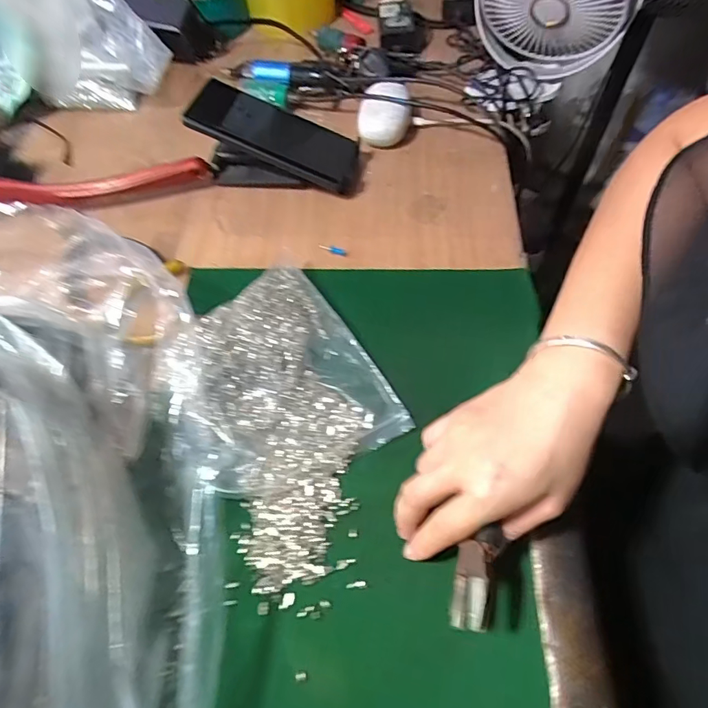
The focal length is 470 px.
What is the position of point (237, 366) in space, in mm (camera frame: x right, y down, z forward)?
(-88, 9, 351)

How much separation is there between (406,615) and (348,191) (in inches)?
14.98

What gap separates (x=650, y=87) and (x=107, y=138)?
1.167 m

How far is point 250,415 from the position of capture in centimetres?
33.9

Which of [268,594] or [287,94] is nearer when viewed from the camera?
[268,594]

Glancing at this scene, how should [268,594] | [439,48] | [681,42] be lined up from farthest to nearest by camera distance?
[681,42]
[439,48]
[268,594]

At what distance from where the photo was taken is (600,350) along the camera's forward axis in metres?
0.250

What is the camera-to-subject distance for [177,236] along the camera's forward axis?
46.9 cm

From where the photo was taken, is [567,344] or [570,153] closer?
[567,344]

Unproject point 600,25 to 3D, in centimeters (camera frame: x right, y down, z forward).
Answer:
(25.3, -33.7, 47.8)

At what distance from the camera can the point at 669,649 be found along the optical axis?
33.4cm

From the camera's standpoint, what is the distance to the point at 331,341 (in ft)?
1.252

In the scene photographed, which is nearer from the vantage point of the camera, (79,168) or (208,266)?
(208,266)

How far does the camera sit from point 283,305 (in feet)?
1.275

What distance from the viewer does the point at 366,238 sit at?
1.454 feet

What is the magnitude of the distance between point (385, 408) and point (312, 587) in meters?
0.128

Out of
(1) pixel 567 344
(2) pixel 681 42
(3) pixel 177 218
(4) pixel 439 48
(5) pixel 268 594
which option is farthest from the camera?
(2) pixel 681 42

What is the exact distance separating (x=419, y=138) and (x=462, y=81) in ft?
0.327

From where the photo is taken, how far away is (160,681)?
0.262 meters

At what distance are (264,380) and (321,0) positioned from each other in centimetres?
62.1

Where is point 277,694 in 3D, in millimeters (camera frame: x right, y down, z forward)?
(-43, 195, 266)

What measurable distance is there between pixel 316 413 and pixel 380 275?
0.150 metres

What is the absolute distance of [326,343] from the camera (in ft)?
1.253
